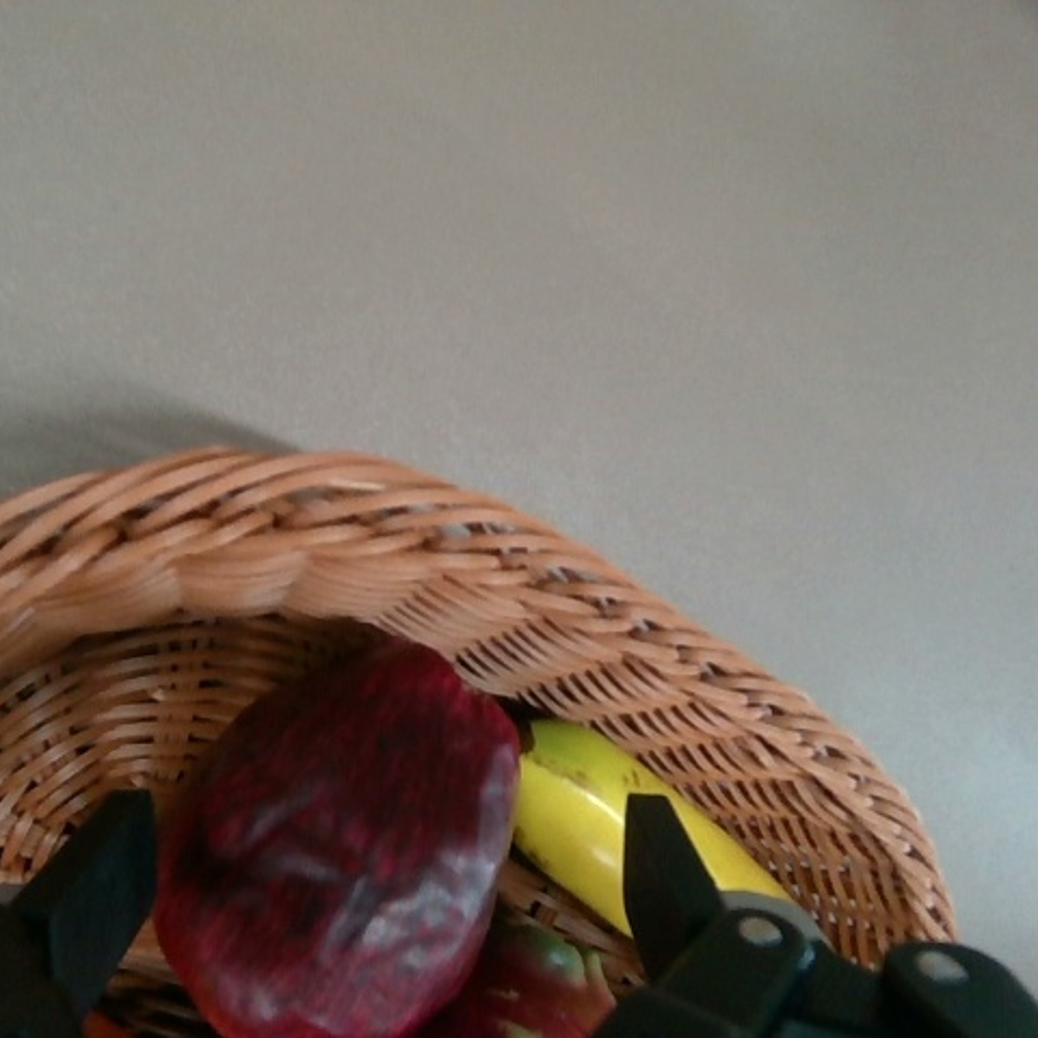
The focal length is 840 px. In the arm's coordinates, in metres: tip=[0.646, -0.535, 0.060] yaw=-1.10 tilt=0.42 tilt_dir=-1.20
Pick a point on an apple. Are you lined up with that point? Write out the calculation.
Apple: at (338, 857)
Going straight down, the gripper lands at: (388, 845)
Gap right in the picture ≈ -0.012 m
Gap up in the picture ≈ 0.003 m
Picture right, in the arm's axes = (cos(yaw), sin(yaw)) = (cos(-1.10), sin(-1.10)) = (0.454, -0.891)
Picture up, in the arm's axes = (-sin(yaw), cos(yaw)) = (0.891, 0.454)
Move = gap right × picture right + gap up × picture up = -0.012 × (0.454, -0.891) + 0.003 × (0.891, 0.454) = (-0.003, 0.012) m
Target = tip + move = (0.646, -0.535) + (-0.003, 0.012) = (0.643, -0.523) m
Length of the move = √((-0.003)² + 0.012²) = 0.012 m
Lined up (within 0.02 m)? 0.012 < 0.02, so yes
